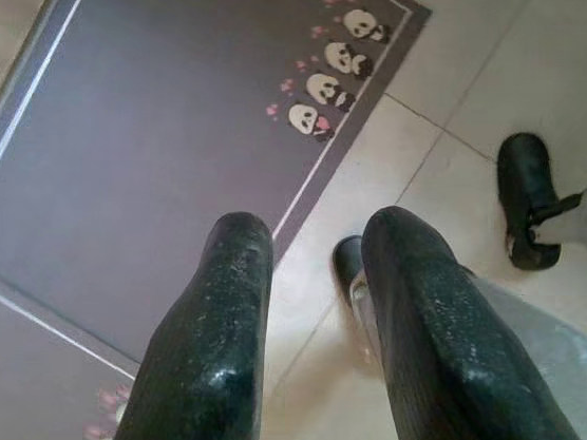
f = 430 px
Pixel 268,16 sits 0.59 m from the camera.
Along the camera's viewing axis, pixel 75,53 is 0.60 m out.
In this image, the depth of pixel 435,116 is roughly 0.60 m.
From the lens, pixel 523,282 is about 0.63 m away.
Pixel 135,108 is at a depth of 0.61 m.
